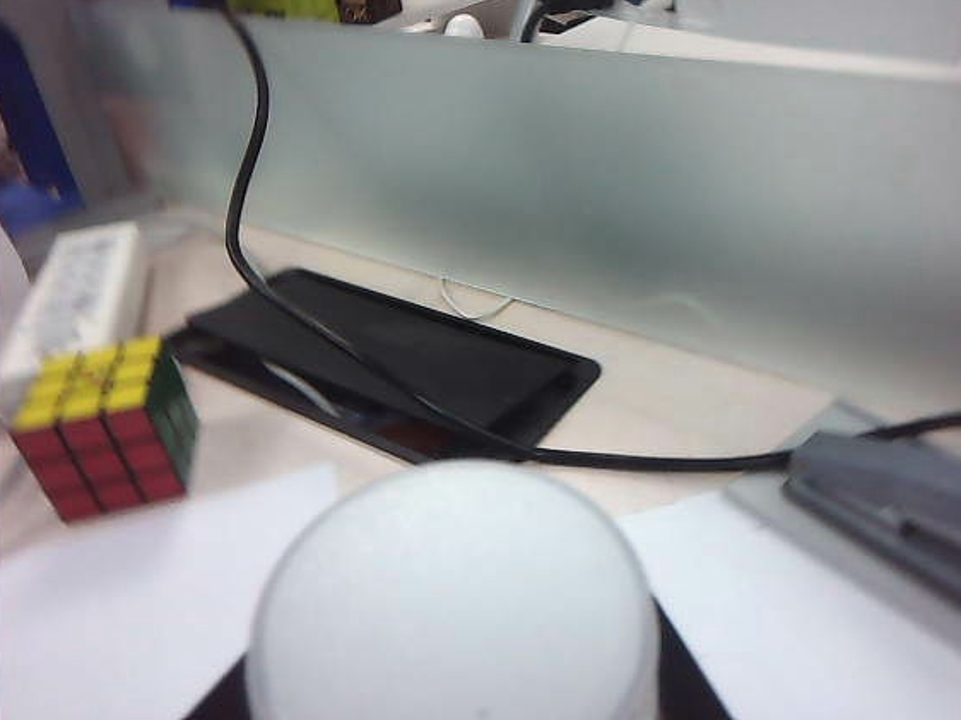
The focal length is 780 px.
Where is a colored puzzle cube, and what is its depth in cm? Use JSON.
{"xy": [105, 424], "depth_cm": 34.9}
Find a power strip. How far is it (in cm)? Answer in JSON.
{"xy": [82, 305], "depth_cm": 45.7}
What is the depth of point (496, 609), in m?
0.078
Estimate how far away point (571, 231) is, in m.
0.455
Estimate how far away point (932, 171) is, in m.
0.322
